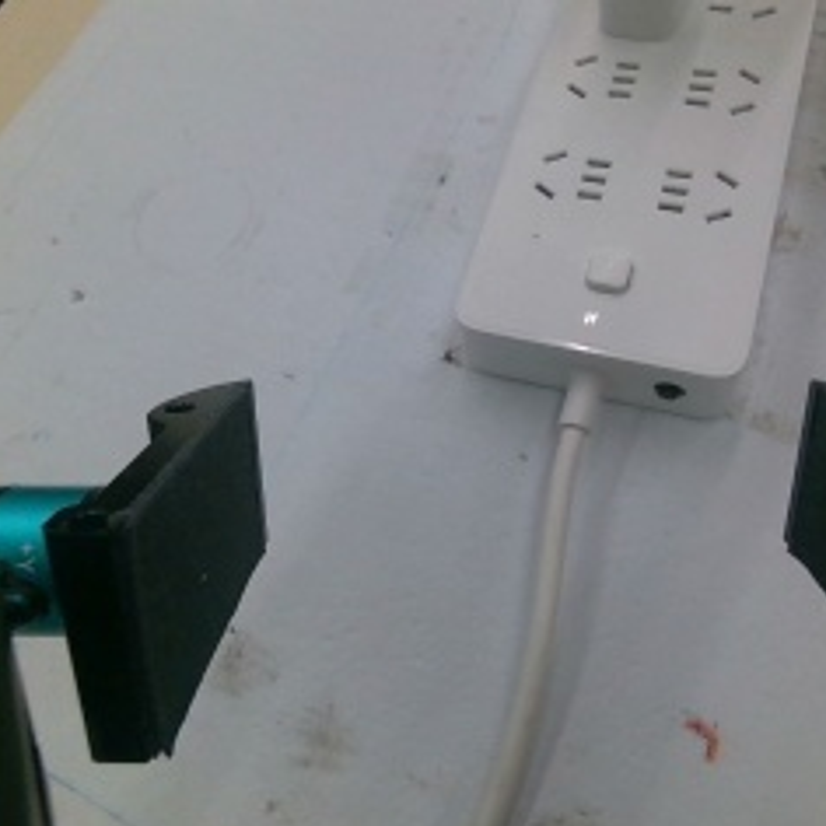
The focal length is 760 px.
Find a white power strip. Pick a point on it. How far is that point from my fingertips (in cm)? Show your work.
Where the fingertips would meet: at (527, 463), depth ≈ 11.2 cm
White power strip: at (624, 239), depth ≈ 22.6 cm
Forward = object depth − fingertip depth = 22.6 − 11.2 = 11.4 cm
Right of the fingertips ≈ 4.0 cm
Down from the fingertips ≈ -6.0 cm
Total distance = √(forward² + right² + down²) = √(11.4² + 4.0² + (-6.0)²) = 13.5 cm
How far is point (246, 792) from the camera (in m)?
0.206
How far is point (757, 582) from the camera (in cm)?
20.6
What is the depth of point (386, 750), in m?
0.204
